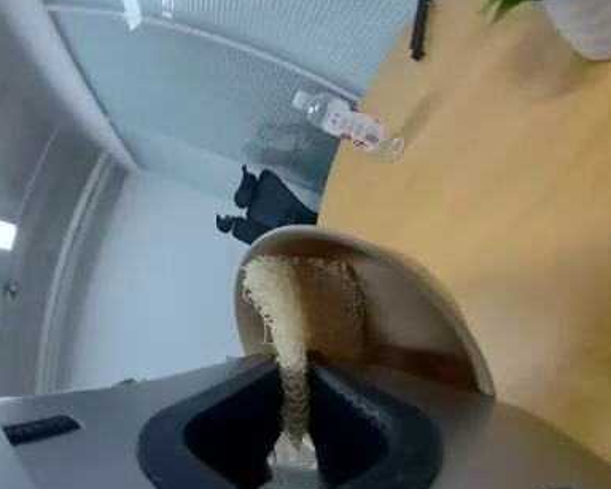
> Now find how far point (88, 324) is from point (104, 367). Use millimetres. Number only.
642
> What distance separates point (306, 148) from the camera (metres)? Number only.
1.544
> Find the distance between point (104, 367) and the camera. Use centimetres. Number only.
254.2
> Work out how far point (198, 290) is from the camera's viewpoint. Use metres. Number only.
2.997
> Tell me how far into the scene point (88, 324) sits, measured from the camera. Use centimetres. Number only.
253.6
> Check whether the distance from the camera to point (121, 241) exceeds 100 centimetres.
yes
